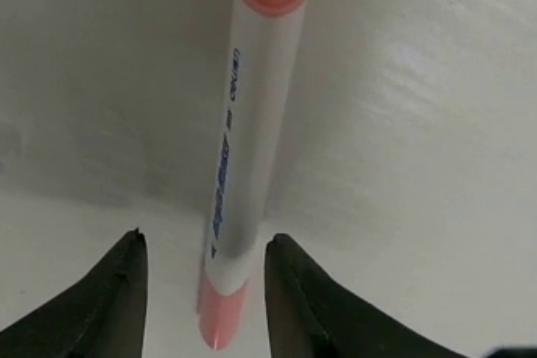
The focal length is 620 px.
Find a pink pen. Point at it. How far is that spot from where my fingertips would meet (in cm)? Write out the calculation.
Where the fingertips would meet: at (205, 244), depth ≈ 14.9 cm
Pink pen: at (270, 3), depth ≈ 11.5 cm
Ahead = object depth - fingertip depth = 11.5 - 14.9 = -3.4 cm
Right of the fingertips ≈ 1.3 cm
Down from the fingertips ≈ -5.0 cm
Straight-line distance = √(ahead² + right² + down²) = √((-3.4)² + 1.3² + (-5.0)²) = 6.2 cm
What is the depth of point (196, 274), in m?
0.180
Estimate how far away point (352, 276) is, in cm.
17.4
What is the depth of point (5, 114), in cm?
14.5
